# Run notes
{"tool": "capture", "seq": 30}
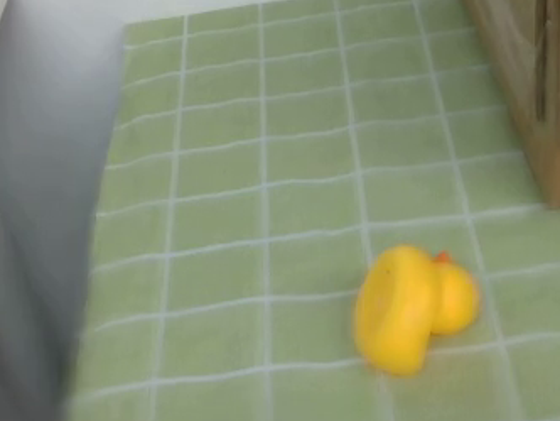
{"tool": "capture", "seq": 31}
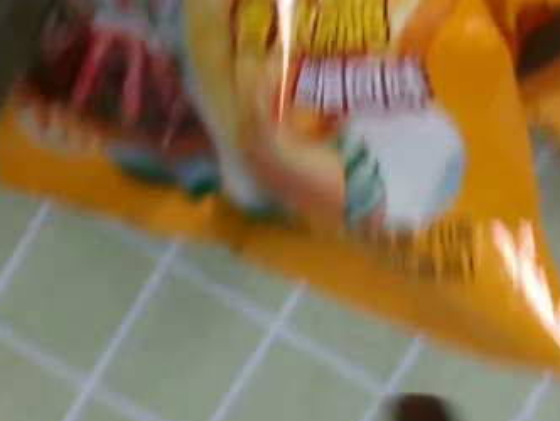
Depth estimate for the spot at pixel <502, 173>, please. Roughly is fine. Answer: approximately 0.22 m
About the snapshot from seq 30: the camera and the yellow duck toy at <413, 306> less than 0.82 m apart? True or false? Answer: true
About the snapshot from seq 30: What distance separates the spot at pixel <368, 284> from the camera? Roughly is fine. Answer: approximately 0.42 m
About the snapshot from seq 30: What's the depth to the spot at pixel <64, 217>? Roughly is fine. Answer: approximately 0.76 m
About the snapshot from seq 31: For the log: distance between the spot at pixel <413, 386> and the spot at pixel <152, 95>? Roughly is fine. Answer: approximately 0.13 m
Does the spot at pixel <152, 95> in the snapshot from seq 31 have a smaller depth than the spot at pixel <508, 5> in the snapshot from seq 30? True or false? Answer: true
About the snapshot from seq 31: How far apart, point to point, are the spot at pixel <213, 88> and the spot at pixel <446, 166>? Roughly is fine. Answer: approximately 0.05 m
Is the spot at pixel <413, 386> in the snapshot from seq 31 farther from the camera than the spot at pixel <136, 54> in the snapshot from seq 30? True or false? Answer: false
